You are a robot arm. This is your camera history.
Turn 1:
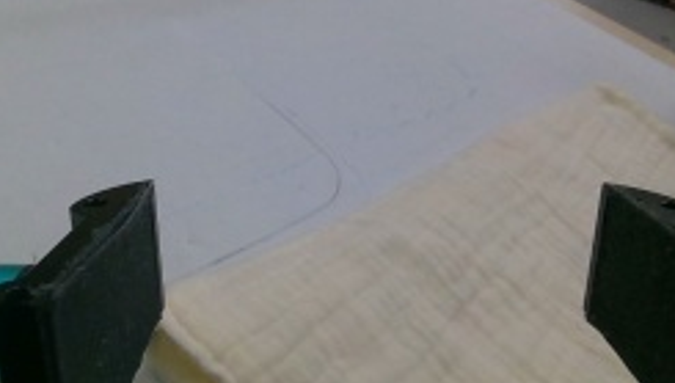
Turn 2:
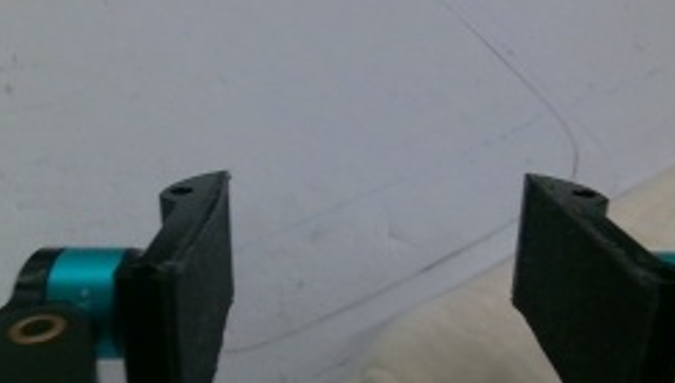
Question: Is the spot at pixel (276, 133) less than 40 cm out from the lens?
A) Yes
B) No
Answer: A

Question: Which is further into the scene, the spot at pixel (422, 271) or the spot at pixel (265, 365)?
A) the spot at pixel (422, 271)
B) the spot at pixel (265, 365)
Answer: A

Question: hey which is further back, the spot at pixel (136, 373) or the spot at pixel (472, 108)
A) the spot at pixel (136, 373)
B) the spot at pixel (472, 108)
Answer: B

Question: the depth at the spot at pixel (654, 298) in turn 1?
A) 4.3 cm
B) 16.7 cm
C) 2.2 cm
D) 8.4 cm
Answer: D

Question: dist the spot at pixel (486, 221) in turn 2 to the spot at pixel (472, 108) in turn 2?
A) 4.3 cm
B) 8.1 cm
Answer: A

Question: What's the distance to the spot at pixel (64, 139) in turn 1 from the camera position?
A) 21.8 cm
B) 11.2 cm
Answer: A

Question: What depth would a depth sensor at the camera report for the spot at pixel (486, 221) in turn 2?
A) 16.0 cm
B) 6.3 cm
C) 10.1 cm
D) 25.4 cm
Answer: A

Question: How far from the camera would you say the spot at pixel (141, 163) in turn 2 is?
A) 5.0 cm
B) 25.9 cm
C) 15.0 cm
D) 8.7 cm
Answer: C

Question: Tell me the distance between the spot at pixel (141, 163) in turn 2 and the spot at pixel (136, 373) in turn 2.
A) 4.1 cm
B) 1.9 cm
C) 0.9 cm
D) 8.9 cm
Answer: D

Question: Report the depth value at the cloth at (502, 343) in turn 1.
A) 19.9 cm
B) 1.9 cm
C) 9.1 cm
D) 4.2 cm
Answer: A

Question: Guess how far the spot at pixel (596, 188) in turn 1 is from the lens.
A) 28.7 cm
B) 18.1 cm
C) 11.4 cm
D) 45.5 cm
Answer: A

